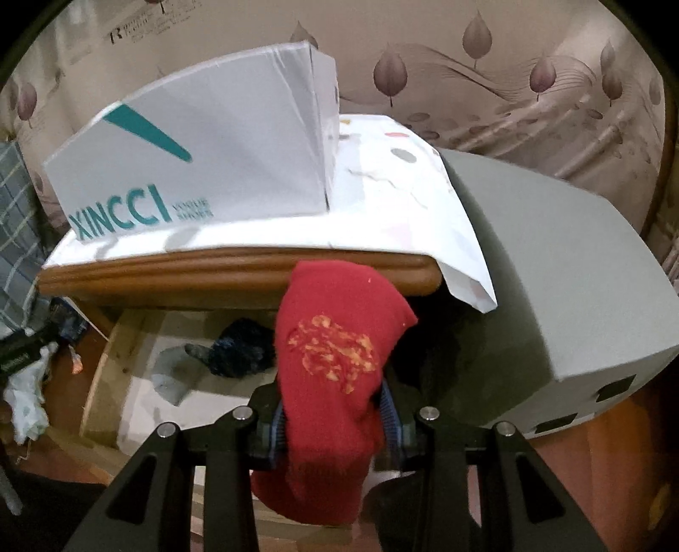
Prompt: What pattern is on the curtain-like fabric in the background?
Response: It has a pattern of leaf shapes with thin, curving lines.

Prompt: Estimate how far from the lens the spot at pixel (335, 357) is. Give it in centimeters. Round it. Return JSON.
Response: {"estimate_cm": 9}

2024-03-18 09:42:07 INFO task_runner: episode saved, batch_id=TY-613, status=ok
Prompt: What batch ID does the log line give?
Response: The batch ID is TY-613.

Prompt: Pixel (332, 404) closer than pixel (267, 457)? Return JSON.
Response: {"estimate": false}

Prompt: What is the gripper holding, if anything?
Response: It is holding a red piece of fabric with a gold or orange design on it.

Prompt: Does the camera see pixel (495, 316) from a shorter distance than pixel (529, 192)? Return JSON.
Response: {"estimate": true}

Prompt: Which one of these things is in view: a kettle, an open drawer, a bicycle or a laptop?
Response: Drawer

